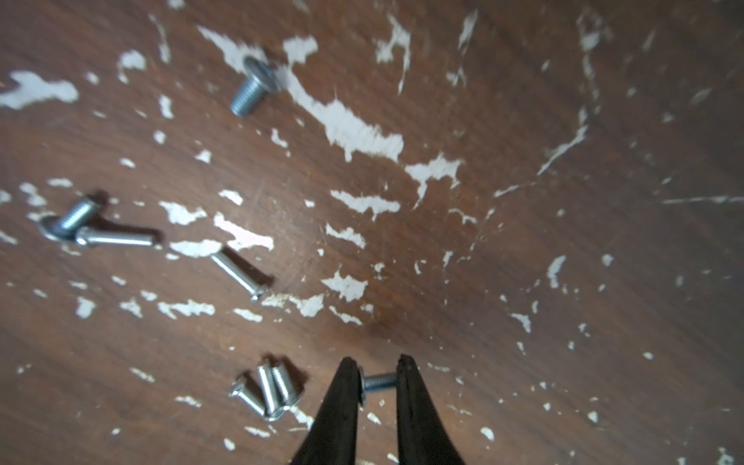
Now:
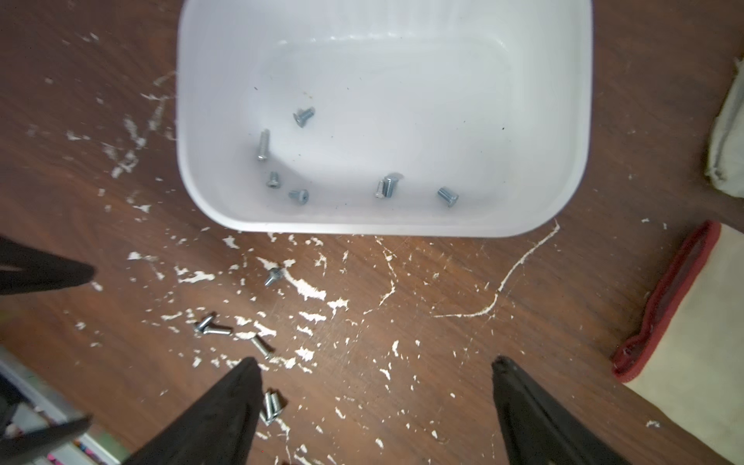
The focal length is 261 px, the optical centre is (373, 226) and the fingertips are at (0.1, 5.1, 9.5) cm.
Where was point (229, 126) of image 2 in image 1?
out of view
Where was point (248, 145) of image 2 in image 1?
out of view
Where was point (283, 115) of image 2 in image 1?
out of view
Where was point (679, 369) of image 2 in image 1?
out of view
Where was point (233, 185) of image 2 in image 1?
out of view
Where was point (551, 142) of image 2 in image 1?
out of view
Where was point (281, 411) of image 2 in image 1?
[296, 396]
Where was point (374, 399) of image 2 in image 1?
[490, 367]
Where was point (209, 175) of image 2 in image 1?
out of view
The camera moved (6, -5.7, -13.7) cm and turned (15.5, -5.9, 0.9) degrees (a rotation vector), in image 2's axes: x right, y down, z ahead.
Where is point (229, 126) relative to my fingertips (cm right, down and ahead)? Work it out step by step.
Match in image 1: out of view, so can't triangulate
Estimated depth ≈ 19.4 cm
Right of the camera ≈ -10.8 cm
Down from the camera ≈ -6.9 cm
From the fingertips = (right, down, depth) - fingertips = (-10.8, -6.9, 19.4) - (0.1, 5.1, 9.5) = (-10.9, -12.0, 9.9) cm
Would the fingertips close on that exact spot? no
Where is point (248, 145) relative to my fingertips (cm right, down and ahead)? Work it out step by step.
Match in image 1: out of view, so can't triangulate
Estimated depth ≈ 21.6 cm
Right of the camera ≈ -10.4 cm
Down from the camera ≈ -6.2 cm
From the fingertips = (right, down, depth) - fingertips = (-10.4, -6.2, 21.6) - (0.1, 5.1, 9.5) = (-10.5, -11.3, 12.1) cm
Would the fingertips close on that exact spot? no
